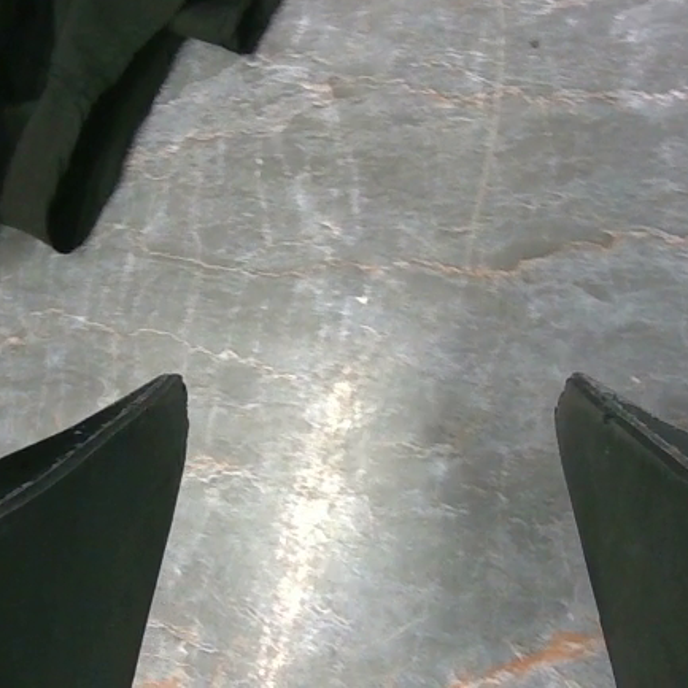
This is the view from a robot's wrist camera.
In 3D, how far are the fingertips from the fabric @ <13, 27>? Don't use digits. Two hundred forty-nine millimetres.
